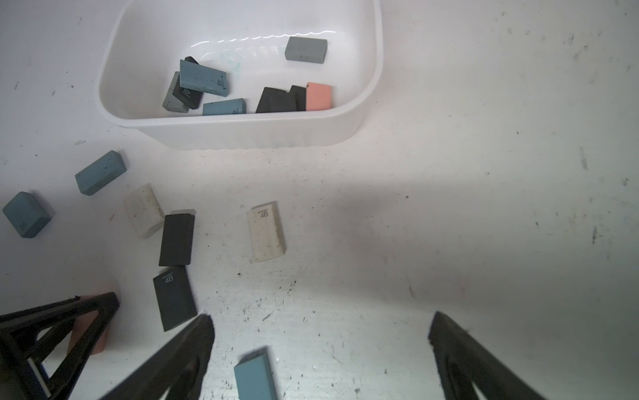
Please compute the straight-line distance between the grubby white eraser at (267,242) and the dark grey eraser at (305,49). 205 millimeters
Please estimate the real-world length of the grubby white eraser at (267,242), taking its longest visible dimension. 46 millimeters
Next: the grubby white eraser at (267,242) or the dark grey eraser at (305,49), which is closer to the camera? the grubby white eraser
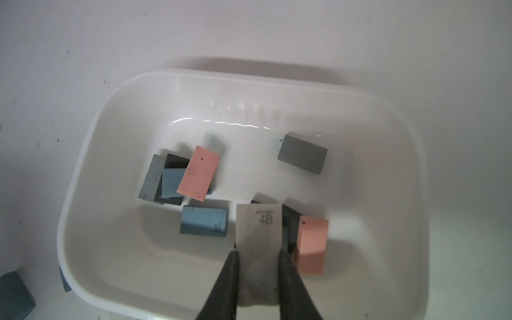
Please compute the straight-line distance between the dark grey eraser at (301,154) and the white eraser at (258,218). 103 millimeters
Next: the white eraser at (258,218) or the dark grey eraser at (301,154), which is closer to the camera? the white eraser
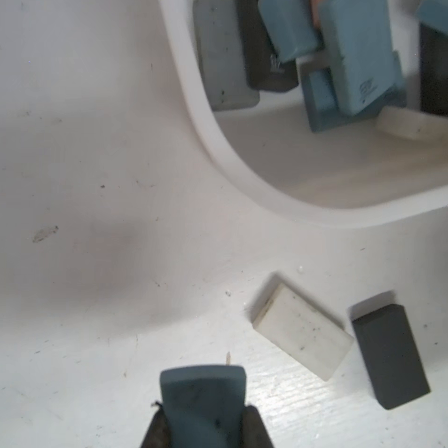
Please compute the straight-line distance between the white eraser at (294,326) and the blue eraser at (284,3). 129 millimeters
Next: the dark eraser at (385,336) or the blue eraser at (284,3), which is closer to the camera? the blue eraser
